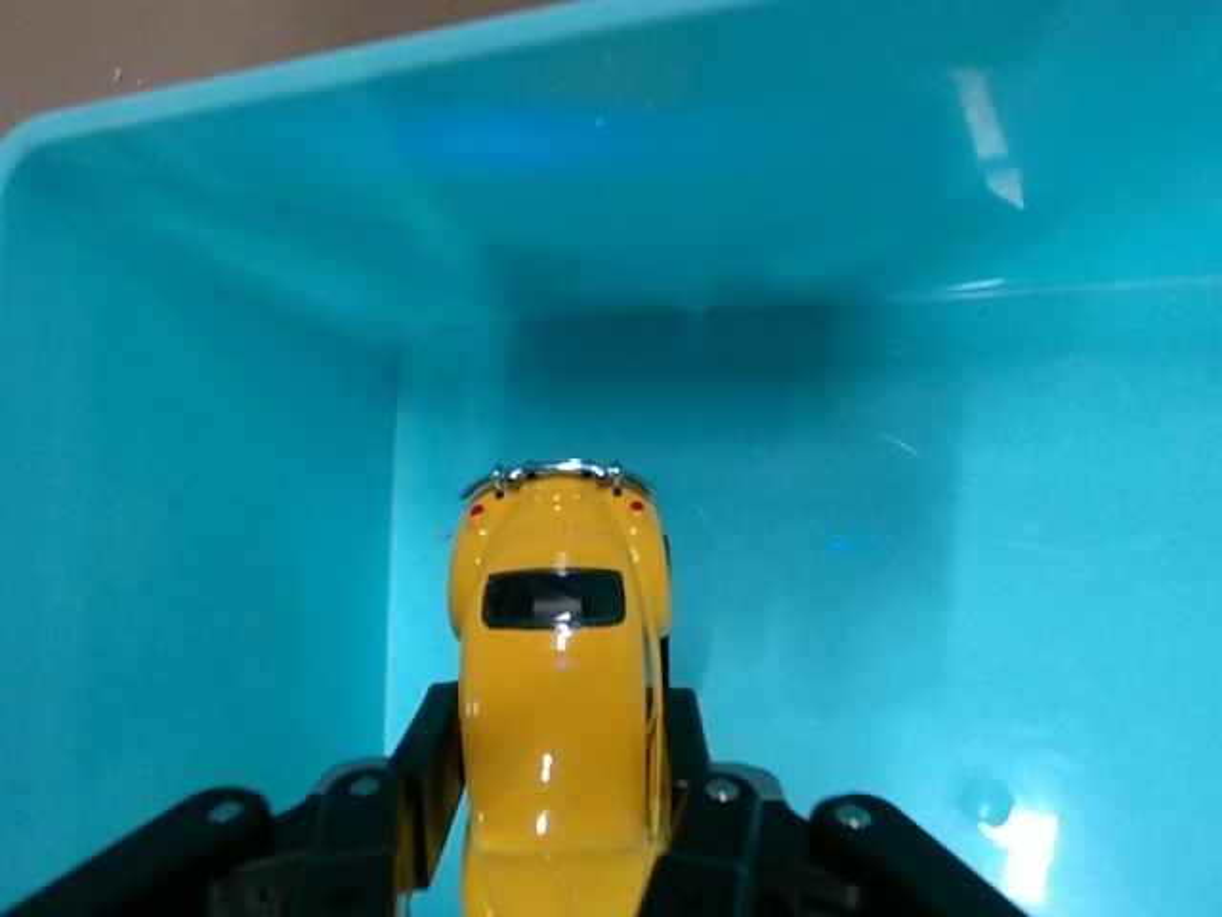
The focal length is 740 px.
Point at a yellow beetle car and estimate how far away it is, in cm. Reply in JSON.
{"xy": [562, 564], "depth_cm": 14.2}
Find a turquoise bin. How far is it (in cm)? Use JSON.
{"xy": [863, 272], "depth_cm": 15.4}
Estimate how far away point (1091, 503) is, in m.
0.15
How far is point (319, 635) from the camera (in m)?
0.18
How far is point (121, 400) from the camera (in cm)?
13.4
